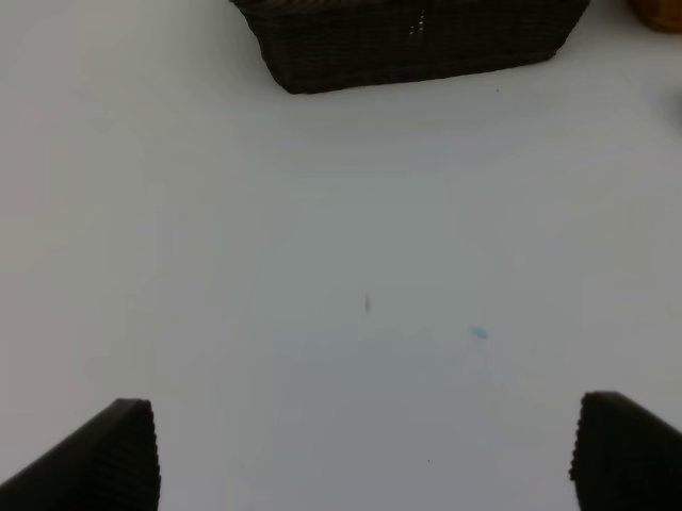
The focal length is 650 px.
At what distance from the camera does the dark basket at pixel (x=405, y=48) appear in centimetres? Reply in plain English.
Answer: The photo places the dark basket at pixel (x=405, y=48) at a depth of 50.2 centimetres.
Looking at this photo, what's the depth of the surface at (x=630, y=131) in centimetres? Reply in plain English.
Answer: The estimated depth of the surface at (x=630, y=131) from the camera is 50.9 centimetres.
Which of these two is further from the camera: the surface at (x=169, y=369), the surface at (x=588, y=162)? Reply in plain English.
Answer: Of the surface at (x=169, y=369) and the surface at (x=588, y=162), the more remote from the camera is the surface at (x=588, y=162).
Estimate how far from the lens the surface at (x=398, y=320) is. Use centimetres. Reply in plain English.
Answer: From where the picture was taken, the surface at (x=398, y=320) is about 40.8 centimetres away.
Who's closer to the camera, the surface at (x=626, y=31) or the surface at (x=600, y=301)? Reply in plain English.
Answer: When the surface at (x=626, y=31) and the surface at (x=600, y=301) are compared by distance to the camera, the closer is the surface at (x=600, y=301).
